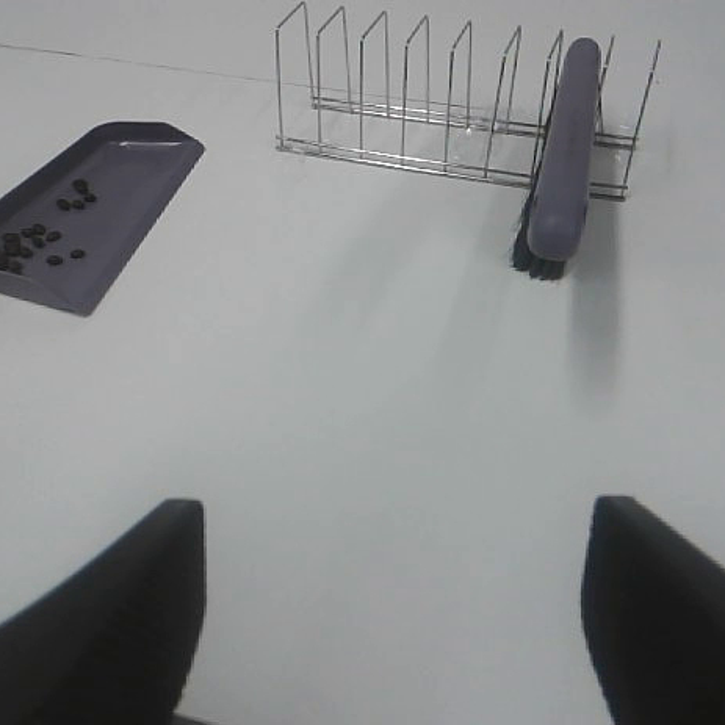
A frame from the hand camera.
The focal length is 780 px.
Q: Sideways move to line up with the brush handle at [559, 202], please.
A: Right: 9.2cm
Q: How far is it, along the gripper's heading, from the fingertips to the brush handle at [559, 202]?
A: About 30.7cm
